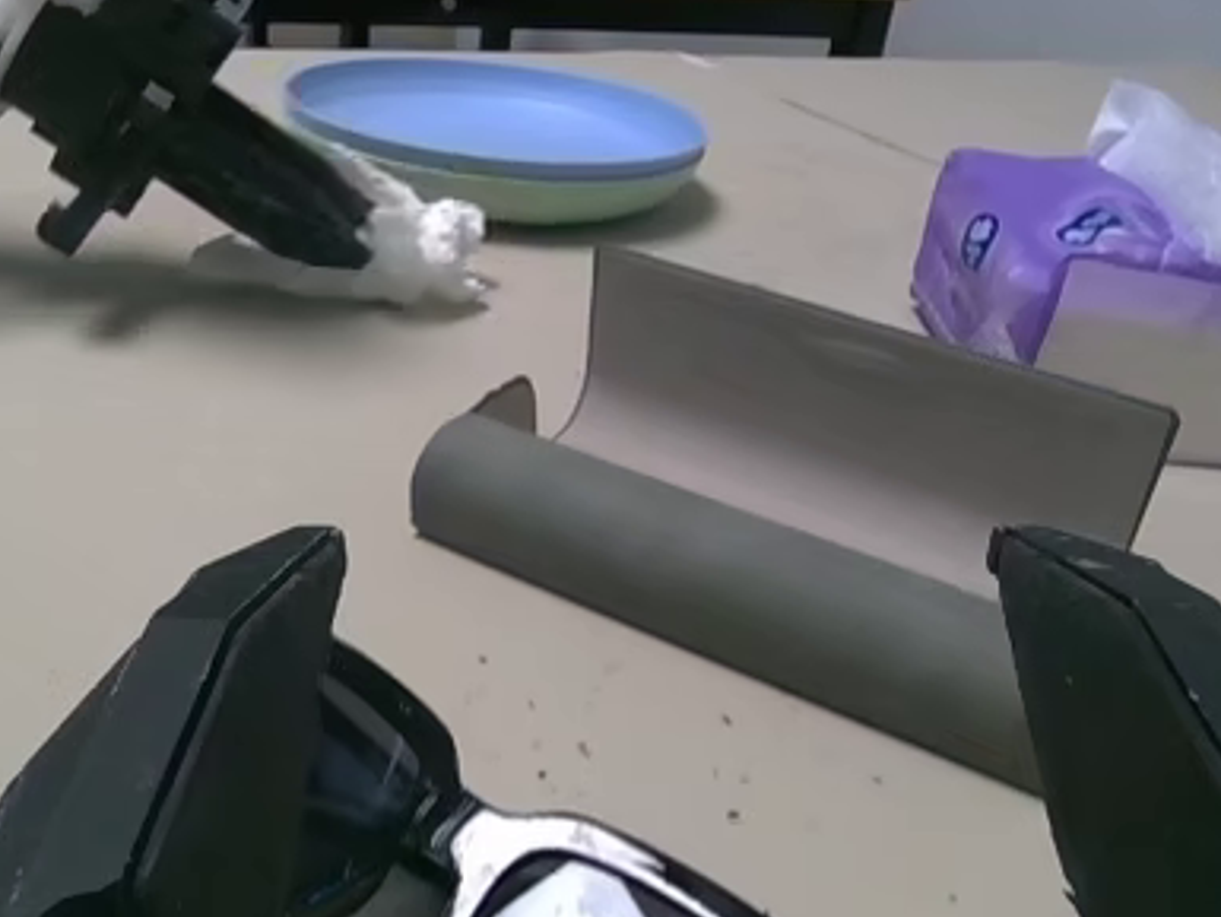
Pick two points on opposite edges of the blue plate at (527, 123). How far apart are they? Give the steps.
Real size ~ 18.1 cm
Endpoints: (291, 98), (704, 142)
Size in pixels = sqrt((704 - 291)**2 + (142 - 98)**2) = 415 px
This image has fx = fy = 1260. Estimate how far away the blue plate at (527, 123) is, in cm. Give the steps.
Distance from the camera = focal length * real size / size in pixels = 1260 * 18.1 / 415 = 55.0 cm
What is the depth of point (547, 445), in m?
0.289
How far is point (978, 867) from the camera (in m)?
0.220
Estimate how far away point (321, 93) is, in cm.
56.6
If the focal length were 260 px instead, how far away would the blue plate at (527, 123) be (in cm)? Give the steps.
Distance from the camera = focal length * real size / size in pixels = 260 * 18.1 / 415 = 11.3 cm
